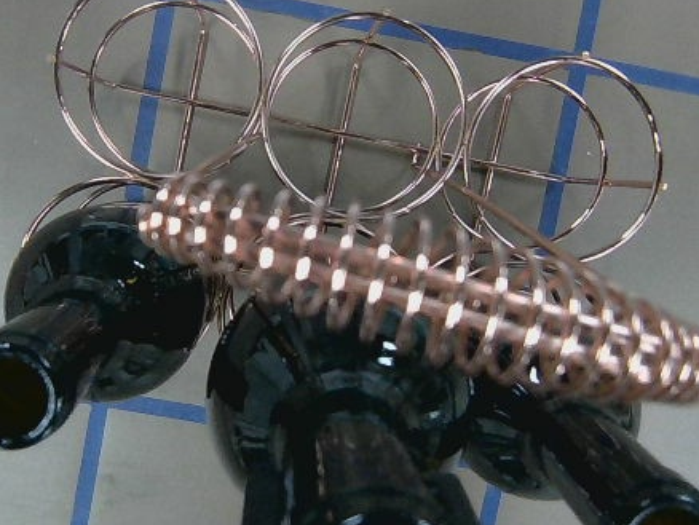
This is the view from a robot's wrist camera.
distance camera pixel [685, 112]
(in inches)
About 17.1 inches.
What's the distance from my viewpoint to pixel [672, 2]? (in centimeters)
About 42.8 centimeters.
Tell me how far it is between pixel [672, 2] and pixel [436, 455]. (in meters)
About 0.353 meters.
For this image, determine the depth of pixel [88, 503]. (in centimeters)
About 42.8 centimeters.
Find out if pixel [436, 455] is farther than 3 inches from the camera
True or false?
True.
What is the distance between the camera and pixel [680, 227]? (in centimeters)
About 44.2 centimeters.
